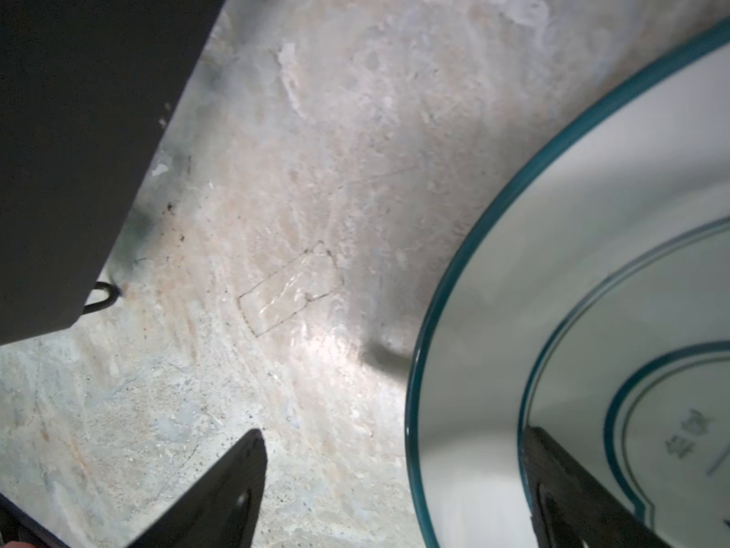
Which object has the greater depth, the spot at pixel <482, 496> or the spot at pixel <643, 366>?
The spot at pixel <482, 496>

How far apart, point to point, are the spot at pixel <482, 496> and the spot at pixel <497, 113> in cm? Round it.
~12cm

Estimate depth: the spot at pixel <611, 378>. (in cm) Round it.
~8cm

How far does the spot at pixel <574, 431> sit from the spot at pixel <558, 57> in cm? Round it.
~10cm

Straight-line distance, the spot at pixel <611, 378> to the spot at pixel <477, 123> in cm? Round it.
~8cm

